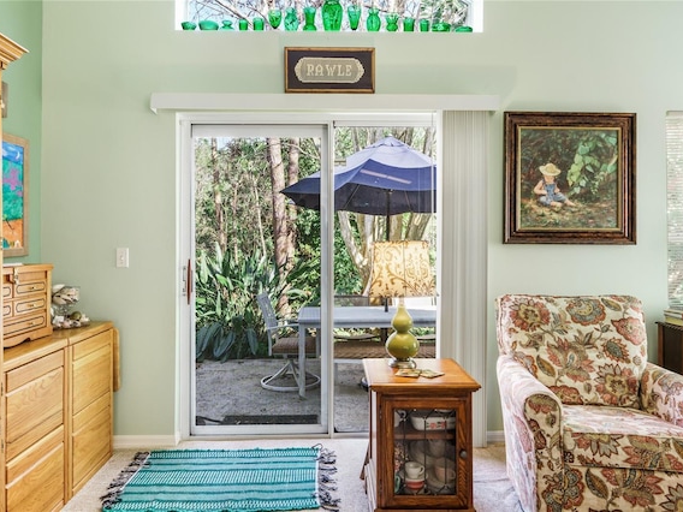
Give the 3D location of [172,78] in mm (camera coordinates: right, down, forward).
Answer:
(-1041, -1092, 3097)

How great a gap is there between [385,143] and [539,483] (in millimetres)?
2132

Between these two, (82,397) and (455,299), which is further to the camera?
(455,299)

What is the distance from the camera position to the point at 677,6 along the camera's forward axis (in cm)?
323

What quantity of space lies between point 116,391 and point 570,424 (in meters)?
2.53

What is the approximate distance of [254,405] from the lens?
3.29 m

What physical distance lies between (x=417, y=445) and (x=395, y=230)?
1.49 meters

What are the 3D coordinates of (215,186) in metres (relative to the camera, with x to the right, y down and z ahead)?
(-0.82, -0.45, 3.27)

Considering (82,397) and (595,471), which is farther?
(82,397)

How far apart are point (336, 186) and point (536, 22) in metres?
1.62

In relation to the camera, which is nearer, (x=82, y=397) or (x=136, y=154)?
(x=82, y=397)

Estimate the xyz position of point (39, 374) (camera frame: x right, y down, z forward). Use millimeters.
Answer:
(-1328, 520, 2196)

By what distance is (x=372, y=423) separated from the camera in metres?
2.42

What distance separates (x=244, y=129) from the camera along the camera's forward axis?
3247 millimetres

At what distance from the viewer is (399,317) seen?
2.45 metres

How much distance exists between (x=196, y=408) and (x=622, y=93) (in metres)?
3.38

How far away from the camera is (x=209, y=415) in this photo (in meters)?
3.29

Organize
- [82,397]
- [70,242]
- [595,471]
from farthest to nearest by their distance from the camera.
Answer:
[70,242]
[82,397]
[595,471]

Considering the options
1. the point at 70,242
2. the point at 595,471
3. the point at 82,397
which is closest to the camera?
the point at 595,471

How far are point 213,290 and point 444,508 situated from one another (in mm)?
1899

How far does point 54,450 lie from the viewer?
2.33 meters

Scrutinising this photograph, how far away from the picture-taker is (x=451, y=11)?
335 centimetres

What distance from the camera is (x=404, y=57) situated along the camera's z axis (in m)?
3.16
